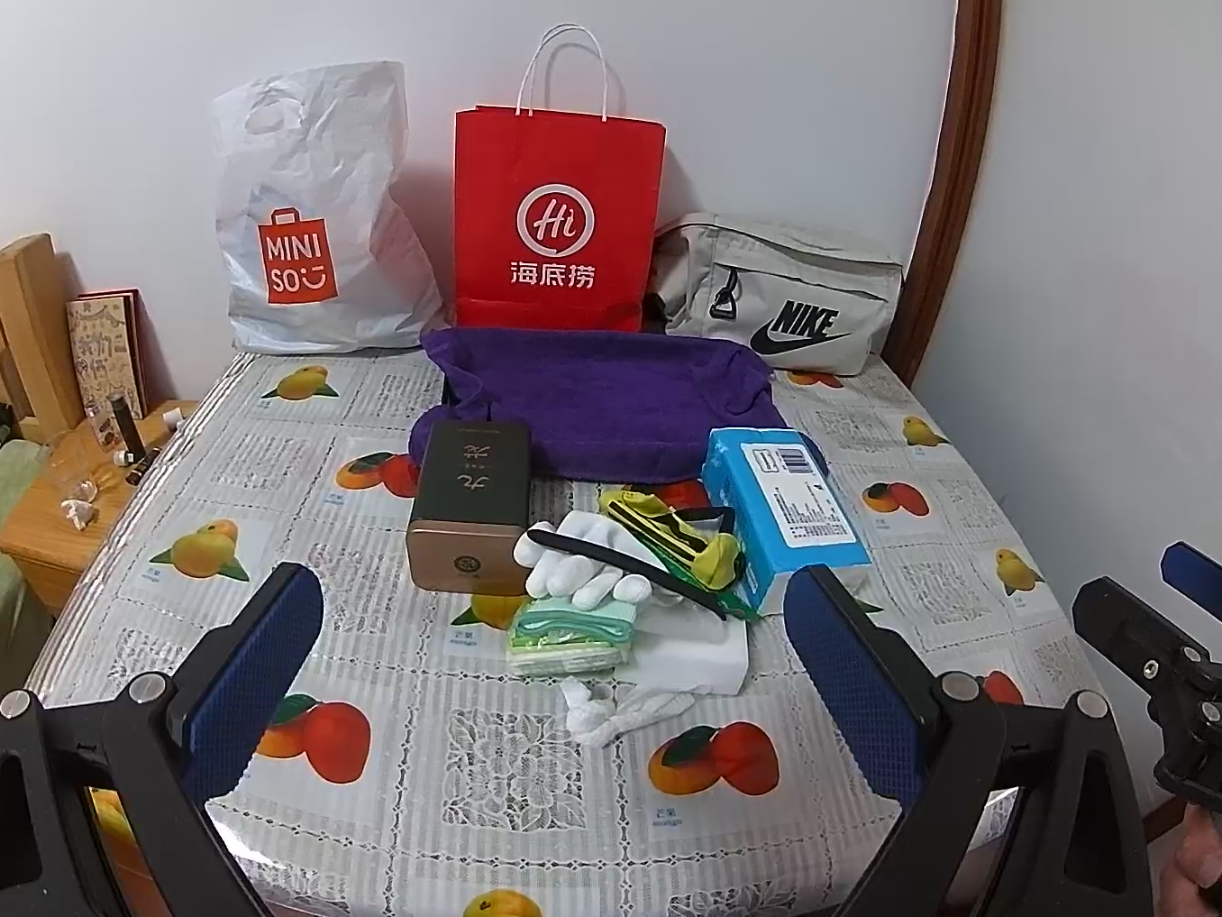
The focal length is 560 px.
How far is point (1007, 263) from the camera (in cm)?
58.1
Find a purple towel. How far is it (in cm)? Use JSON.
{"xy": [601, 407], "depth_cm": 56.9}
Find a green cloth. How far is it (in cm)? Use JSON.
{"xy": [574, 628], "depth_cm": 28.5}
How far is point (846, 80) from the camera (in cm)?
60.5
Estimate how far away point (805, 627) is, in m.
0.099
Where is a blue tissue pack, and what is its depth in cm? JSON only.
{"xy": [786, 515], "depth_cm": 37.8}
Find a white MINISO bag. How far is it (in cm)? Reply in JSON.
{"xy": [313, 226], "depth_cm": 49.4}
